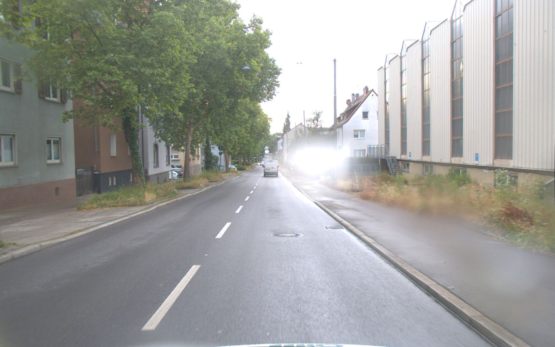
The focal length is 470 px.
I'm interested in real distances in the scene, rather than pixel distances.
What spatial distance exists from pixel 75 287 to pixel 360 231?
6.59 meters

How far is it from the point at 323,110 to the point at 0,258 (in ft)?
213

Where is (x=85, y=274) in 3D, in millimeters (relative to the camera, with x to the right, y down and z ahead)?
(-2959, 1481, 7013)

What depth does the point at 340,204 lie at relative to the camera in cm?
1856

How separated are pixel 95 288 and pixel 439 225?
27.3 ft

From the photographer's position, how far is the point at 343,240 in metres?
10.2

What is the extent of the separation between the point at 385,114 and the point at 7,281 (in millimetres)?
44200

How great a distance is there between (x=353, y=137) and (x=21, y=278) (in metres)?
65.7

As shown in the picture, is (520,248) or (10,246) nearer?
(520,248)

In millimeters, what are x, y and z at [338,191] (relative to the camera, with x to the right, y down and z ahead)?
(3450, 1183, 28301)

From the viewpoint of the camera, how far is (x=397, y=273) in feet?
23.0

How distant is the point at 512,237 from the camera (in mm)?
9090

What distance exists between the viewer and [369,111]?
70.4m

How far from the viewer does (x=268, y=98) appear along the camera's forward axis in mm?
53479

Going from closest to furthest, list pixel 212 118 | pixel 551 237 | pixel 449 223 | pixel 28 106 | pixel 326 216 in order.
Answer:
pixel 551 237 < pixel 449 223 < pixel 326 216 < pixel 28 106 < pixel 212 118

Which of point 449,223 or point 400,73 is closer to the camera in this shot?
point 449,223

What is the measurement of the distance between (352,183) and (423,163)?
10.9 meters

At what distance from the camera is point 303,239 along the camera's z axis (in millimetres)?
10244

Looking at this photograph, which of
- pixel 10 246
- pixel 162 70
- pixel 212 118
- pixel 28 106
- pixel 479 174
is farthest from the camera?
pixel 212 118

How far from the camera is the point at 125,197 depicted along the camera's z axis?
19.4 metres

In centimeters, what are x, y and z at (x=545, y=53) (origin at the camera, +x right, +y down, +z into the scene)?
(1120, -475, 1988)

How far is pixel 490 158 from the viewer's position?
81.7 ft

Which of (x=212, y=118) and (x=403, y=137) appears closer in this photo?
(x=403, y=137)
